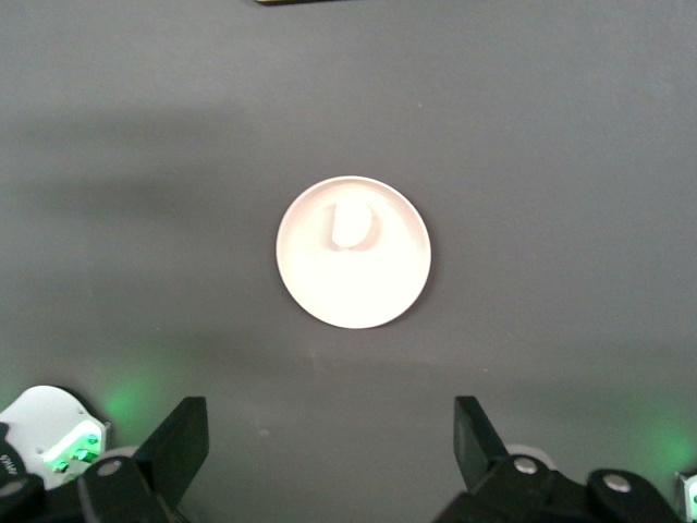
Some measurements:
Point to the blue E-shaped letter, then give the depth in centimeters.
I don't see the blue E-shaped letter anywhere in the frame.

Find a plate. Give the pixel, then the depth in centimeters.
(354,283), 55.8 cm

